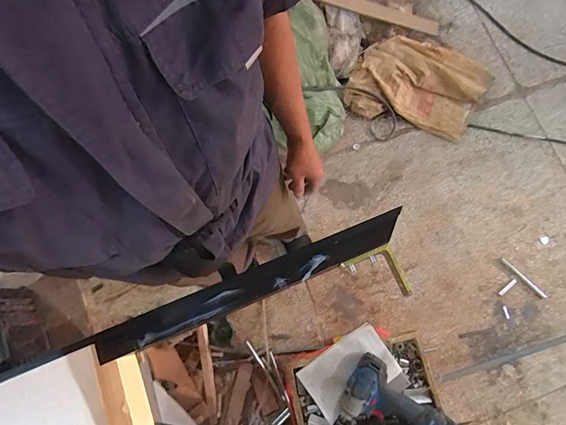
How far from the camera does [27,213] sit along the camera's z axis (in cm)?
27.1

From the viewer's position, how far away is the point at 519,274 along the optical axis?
1.316m

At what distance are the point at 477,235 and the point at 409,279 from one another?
0.371 meters

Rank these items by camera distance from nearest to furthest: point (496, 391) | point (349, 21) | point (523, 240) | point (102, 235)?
point (102, 235) < point (496, 391) < point (523, 240) < point (349, 21)

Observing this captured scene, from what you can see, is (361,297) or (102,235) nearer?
(102,235)

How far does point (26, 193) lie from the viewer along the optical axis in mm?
239

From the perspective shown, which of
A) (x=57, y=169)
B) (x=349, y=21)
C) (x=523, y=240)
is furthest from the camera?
(x=349, y=21)

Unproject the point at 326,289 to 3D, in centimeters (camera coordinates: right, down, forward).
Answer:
(17.9, 30.7, 137.2)

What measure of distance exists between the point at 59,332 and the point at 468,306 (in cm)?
133.1

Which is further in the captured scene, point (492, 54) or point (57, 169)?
point (492, 54)

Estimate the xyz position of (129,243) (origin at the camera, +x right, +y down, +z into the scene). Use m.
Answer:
(-0.152, 0.031, 0.364)

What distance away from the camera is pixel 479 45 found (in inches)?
66.63

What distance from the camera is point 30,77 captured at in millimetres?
184

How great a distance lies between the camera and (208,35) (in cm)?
25.0

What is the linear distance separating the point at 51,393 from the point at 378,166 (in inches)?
52.68

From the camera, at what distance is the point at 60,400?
412mm

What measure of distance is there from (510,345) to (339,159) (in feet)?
3.305

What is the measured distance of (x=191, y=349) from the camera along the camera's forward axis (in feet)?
4.413

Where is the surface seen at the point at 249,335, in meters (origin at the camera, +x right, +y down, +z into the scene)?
(-0.122, 0.469, 1.343)

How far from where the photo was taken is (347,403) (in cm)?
72.5

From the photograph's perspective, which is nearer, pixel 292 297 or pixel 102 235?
pixel 102 235

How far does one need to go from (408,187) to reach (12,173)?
1.406 meters

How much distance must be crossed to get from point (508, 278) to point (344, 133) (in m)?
0.915
